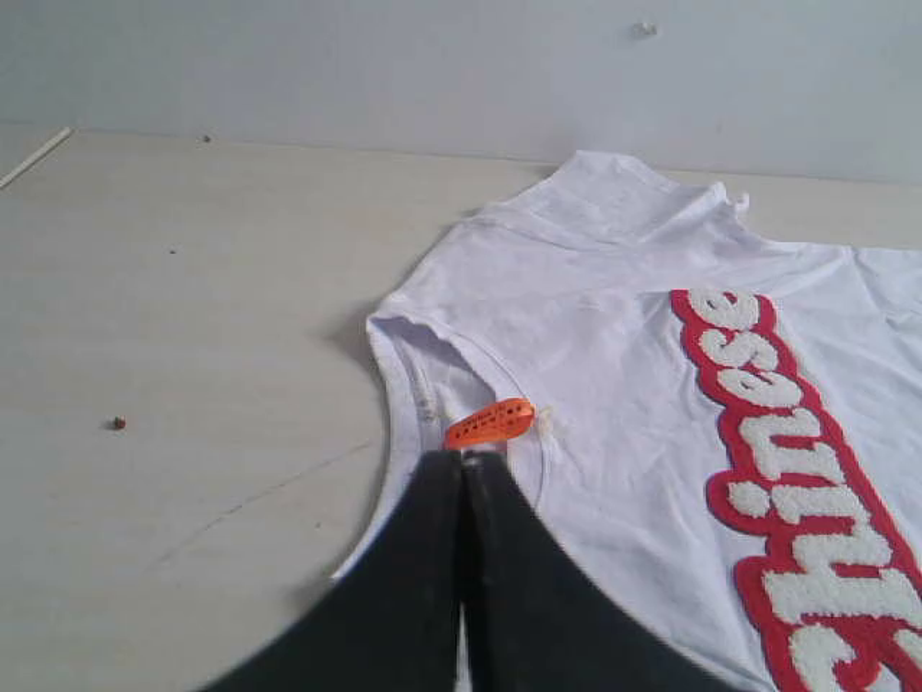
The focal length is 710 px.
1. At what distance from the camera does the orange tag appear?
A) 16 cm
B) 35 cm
B
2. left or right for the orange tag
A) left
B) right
B
